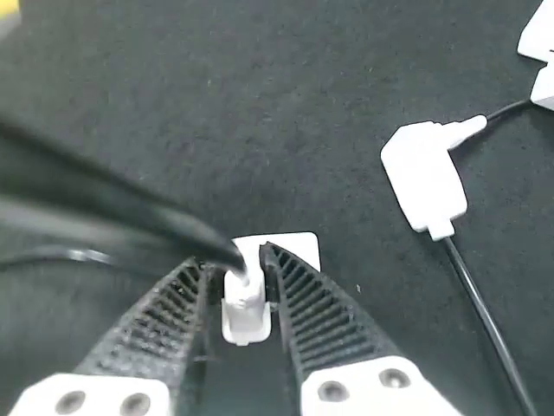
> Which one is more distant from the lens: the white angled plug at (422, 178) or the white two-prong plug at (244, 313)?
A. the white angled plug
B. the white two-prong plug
A. the white angled plug
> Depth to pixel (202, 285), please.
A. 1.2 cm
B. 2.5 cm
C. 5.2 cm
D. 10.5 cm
D. 10.5 cm
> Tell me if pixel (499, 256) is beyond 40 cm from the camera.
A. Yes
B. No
B. No
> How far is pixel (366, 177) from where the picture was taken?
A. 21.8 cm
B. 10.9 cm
A. 21.8 cm
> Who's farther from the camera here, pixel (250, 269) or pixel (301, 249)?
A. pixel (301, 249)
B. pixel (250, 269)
A. pixel (301, 249)
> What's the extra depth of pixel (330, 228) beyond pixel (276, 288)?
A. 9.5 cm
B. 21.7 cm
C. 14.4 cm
A. 9.5 cm
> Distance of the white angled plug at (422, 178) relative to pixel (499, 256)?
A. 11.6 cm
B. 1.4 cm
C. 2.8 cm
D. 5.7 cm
D. 5.7 cm
